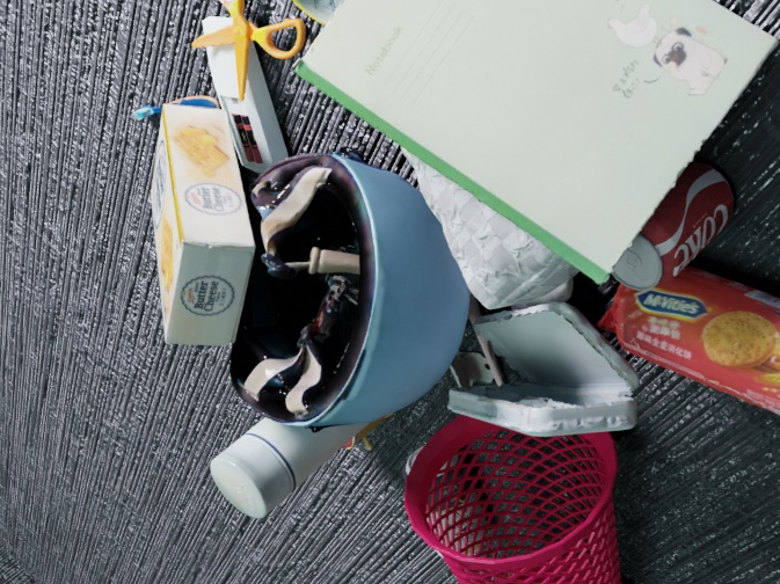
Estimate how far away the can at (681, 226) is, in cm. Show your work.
Endpoints: (721, 172), (635, 290)
True size ≈ 9.6 cm
Apparent size = √((721 − 635)² + (290 − 172)²) = 146 px
Focal length ≈ 1060 px
Depth = focal length × true size ÷ apparent size = 1060 × 9.6 ÷ 146 = 69.7 cm
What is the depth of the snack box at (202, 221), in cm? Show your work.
Endpoints: (190, 98), (216, 346)
True size ≈ 21.2 cm
Apparent size = √((216 − 190)² + (346 − 98)²) = 249 px
Depth = focal length × true size ÷ apparent size = 1060 × 21.2 ÷ 249 = 90.2 cm
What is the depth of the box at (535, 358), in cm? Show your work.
Endpoints: (450, 389), (638, 388)
True size ≈ 15.0 cm
Apparent size = √((638 − 450)² + (389 − 388)²) = 188 px
Depth = focal length × true size ÷ apparent size = 1060 × 15.0 ÷ 188 = 84.6 cm
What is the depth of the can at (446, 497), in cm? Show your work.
Endpoints: (443, 437), (443, 553)
True size ≈ 12.0 cm
Apparent size = 553 − 437 = 116 px
Depth = focal length × true size ÷ apparent size = 1060 × 12.0 ÷ 116 = 109.7 cm
